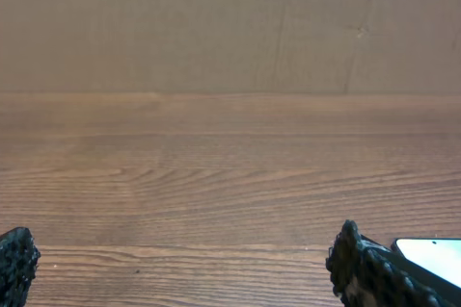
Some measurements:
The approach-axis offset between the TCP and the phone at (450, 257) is 5.1 in.
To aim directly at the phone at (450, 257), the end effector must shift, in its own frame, down.
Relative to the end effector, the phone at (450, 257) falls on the right.
